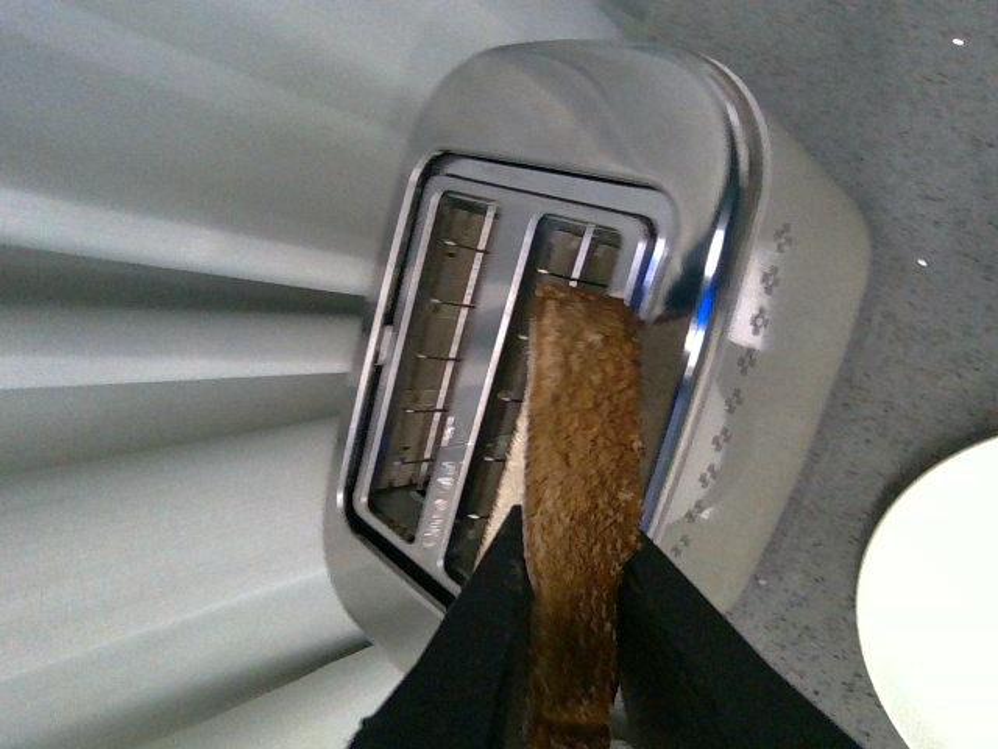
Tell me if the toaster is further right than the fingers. yes
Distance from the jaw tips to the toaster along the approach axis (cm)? approximately 12.1 centimeters
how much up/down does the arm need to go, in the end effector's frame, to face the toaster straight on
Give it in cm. 3.1 centimeters up
